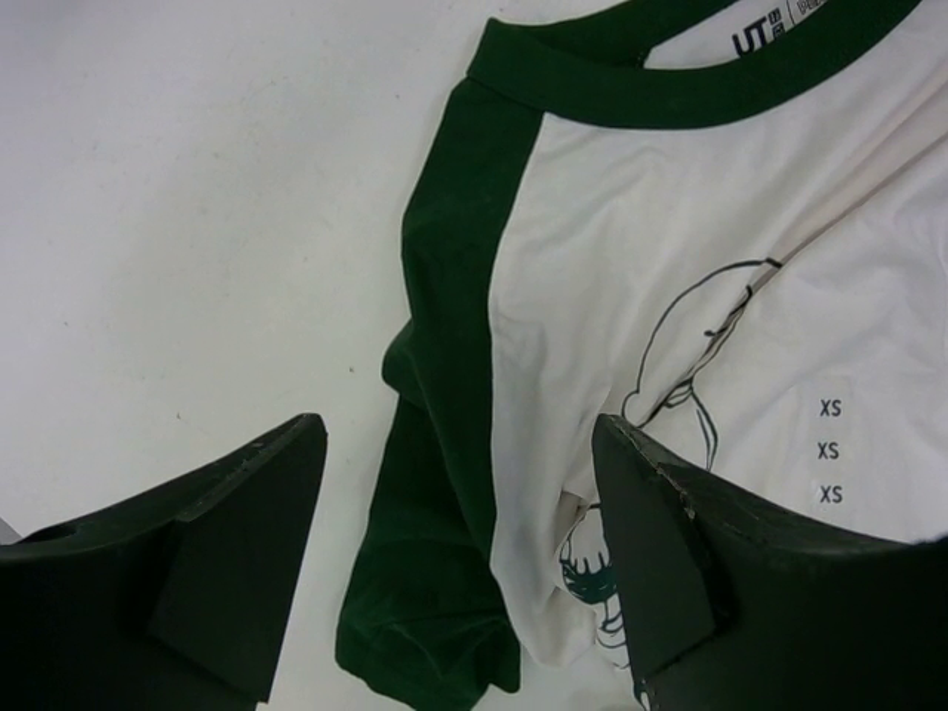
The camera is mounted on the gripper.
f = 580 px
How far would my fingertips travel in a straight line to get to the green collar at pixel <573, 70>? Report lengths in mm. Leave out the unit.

175

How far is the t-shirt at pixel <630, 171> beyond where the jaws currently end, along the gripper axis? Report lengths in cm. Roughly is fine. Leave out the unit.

14

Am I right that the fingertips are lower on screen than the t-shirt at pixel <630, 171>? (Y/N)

Y.

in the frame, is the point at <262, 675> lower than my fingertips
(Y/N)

Y.

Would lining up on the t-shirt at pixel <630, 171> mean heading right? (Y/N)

Y.

